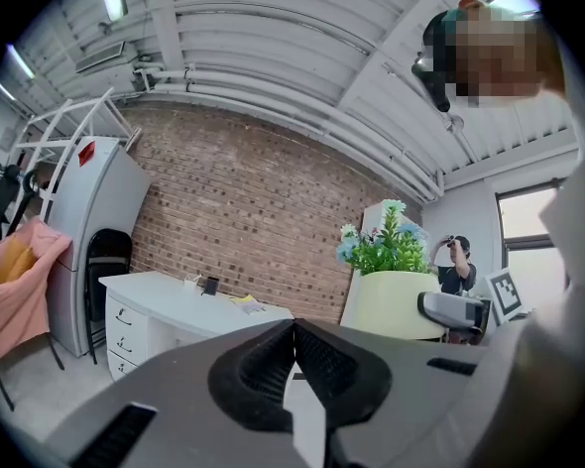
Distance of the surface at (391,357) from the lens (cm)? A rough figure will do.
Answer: 5 centimetres.
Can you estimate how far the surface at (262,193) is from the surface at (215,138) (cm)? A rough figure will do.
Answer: 46 centimetres.
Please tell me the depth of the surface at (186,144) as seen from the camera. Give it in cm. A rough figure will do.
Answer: 69 centimetres.
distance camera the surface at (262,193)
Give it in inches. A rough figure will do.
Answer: 31 inches.
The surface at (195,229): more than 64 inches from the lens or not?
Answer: No.
